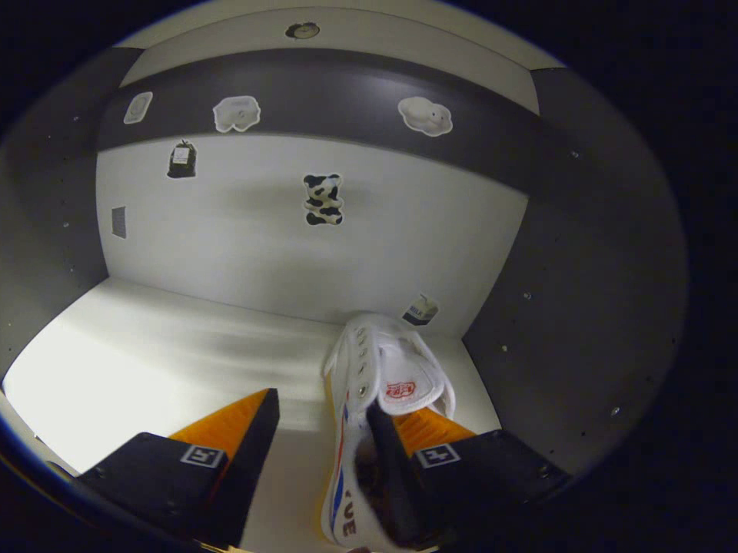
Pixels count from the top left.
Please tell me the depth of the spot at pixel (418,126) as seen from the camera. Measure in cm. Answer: 17.4cm, roughly.
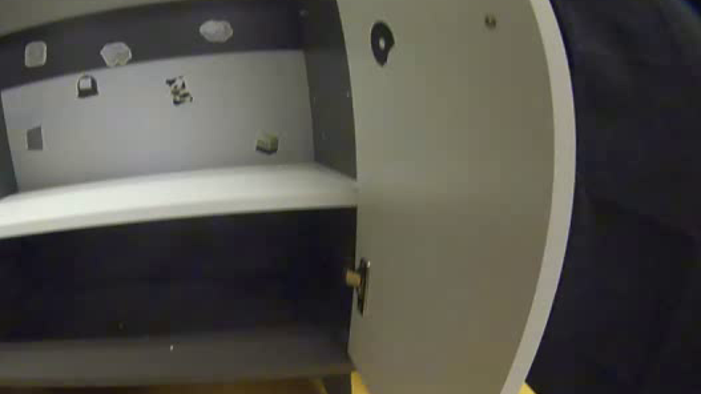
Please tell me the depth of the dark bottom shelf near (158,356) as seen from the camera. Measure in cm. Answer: 39.3cm, roughly.
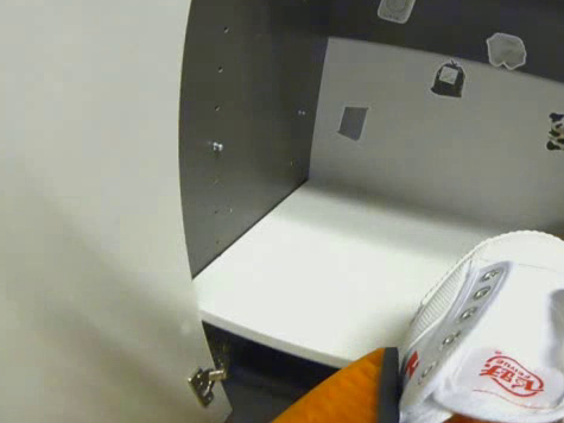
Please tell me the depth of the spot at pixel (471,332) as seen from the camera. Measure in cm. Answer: 11.0cm, roughly.
